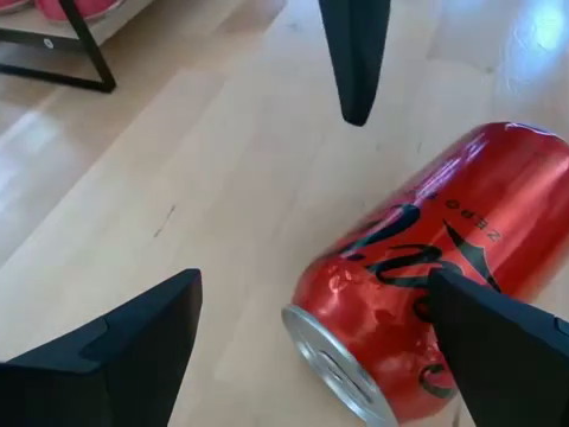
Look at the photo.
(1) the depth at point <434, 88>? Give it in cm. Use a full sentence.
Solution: Point <434, 88> lies at roughly 27.3 cm from the camera.
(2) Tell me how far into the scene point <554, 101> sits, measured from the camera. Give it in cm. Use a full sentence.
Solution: Measured from the camera, point <554, 101> is 25.5 cm away.
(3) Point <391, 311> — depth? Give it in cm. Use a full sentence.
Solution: In this image, the depth of point <391, 311> is roughly 10.8 cm.
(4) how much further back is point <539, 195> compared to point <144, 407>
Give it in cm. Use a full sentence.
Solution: The front-to-back separation from point <144, 407> back to point <539, 195> is 5.8 cm.
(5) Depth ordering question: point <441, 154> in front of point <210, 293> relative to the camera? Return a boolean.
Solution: true
